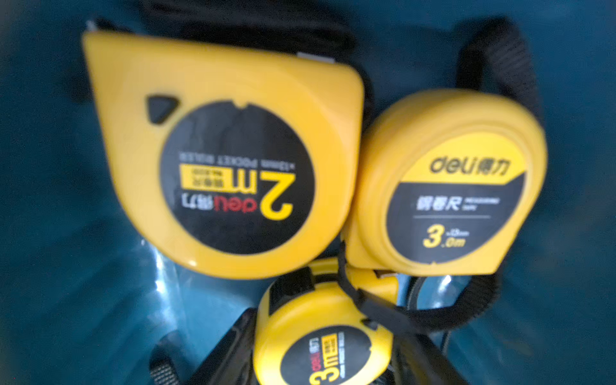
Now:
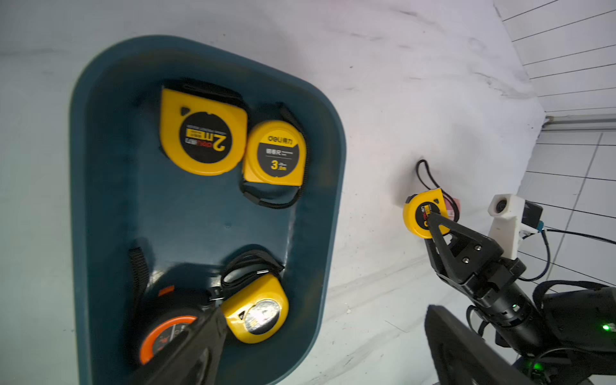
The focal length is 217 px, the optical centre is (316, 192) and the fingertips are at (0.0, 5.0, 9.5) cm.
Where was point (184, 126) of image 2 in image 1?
[172, 159]
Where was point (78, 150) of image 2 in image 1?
out of view
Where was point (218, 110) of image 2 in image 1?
[269, 86]
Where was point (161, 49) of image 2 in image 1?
out of view
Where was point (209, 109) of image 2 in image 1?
[238, 89]
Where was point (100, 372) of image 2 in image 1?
out of view
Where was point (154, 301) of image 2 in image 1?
out of view
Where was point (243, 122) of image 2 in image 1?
[348, 114]
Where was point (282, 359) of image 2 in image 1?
out of view
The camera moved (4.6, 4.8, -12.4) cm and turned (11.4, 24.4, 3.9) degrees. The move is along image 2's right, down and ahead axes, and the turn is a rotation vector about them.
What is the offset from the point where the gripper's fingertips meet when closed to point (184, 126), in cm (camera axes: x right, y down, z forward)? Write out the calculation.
In image 1: (172, 159)
Lens distortion: small
With the camera's turn undone = (172, 159) rotated by (-11.4, -24.4, -3.9) degrees = (-30, 217)
Parallax in x = -30 − 184 = -214 px
Pixels from centre = -30 − 316 = -346 px
Depth = (focal length × move right − pixels from centre × move ahead) ÷ parallax = (217 × 4.6 − (-346) × (-12.4)) ÷ (-214) = (998.2 − 4290.4) ÷ (-214) = -3292.2 ÷ (-214) = 15.4 cm
Right of the camera ≈ -9.4 cm
Down from the camera ≈ -4.4 cm
From the fingertips = (right, down, depth) − fingertips = (-9.4, -4.4, 15.4) − (0.0, 5.0, 9.5) = (-9.4, -9.4, 5.9) cm
Is that point where the fingertips would close? no
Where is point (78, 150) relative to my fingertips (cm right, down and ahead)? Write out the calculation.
In image 1: out of view, so can't triangulate
Estimated depth ≈ 10.4 cm
Right of the camera = (x − centre x) × depth ÷ focal length = (78 − 316) × 10.4 ÷ 217 = -11.4 cm
Down from the camera = (y − centre y) × depth ÷ focal length = (150 − 192) × 10.4 ÷ 217 = -2.0 cm
From the fingertips = (right, down, depth) − fingertips = (-11.4, -2.0, 10.4) − (0.0, 5.0, 9.5) = (-11.4, -7.0, 0.9) cm
Is that point where the fingertips would close? no
